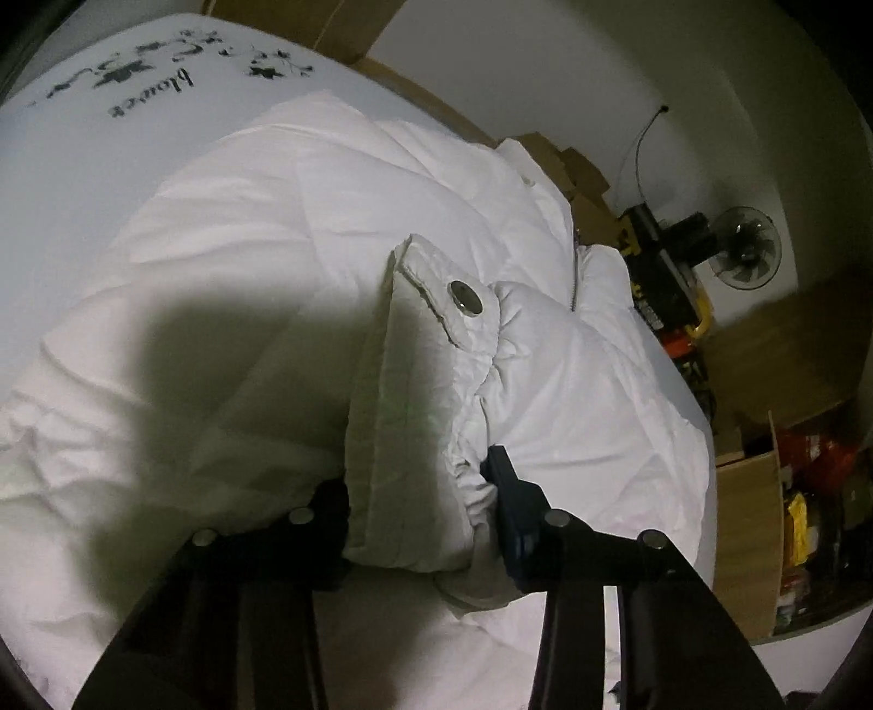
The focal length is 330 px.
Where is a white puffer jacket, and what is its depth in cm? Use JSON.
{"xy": [283, 229], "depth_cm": 12.4}
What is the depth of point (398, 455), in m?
0.093
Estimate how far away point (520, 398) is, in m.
0.141
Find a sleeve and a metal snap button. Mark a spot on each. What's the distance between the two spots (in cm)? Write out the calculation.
Sleeve: pixel (414, 382), depth ≈ 10.3 cm
Metal snap button: pixel (465, 297), depth ≈ 12.9 cm
Difference across the image ≈ 3.7 cm
Depth difference = 12.9 - 10.3 = 2.6 cm
Distance = sqrt(difference across the image^2 + depth difference^2) = sqrt(3.7^2 + 2.6^2) = 4.5 cm
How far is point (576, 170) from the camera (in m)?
1.103
